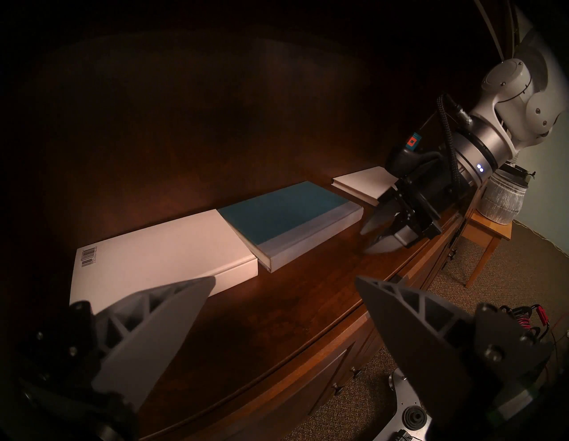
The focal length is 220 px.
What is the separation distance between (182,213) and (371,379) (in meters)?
1.00

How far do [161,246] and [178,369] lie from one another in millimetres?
170

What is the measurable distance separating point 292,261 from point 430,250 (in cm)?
27.9

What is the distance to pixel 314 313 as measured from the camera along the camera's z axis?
0.27 m

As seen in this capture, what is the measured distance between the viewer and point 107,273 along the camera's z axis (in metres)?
0.25

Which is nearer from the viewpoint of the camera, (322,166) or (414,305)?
(414,305)

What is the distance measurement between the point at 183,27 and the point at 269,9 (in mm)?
142

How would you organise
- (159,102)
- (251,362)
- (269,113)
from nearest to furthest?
1. (251,362)
2. (159,102)
3. (269,113)

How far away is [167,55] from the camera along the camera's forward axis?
0.24 meters

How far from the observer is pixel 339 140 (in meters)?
0.53

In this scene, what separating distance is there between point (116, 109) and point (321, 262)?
1.193 ft

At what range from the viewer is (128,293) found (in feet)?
0.75

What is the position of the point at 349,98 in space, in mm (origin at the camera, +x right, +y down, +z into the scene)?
(157, -292, 484)

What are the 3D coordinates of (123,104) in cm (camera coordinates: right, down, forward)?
(-20.9, -15.3, 24.3)

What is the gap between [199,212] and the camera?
0.39 m

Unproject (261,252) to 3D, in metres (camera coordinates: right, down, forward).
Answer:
(-0.032, 0.045, 0.311)

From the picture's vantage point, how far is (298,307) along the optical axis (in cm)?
27.0

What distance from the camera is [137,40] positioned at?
0.21 m

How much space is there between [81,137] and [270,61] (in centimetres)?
30.5

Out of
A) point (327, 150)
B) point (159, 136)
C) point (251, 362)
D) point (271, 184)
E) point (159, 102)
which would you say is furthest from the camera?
point (327, 150)

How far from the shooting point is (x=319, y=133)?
482 millimetres

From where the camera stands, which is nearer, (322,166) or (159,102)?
(159,102)

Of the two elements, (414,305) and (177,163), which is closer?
(414,305)
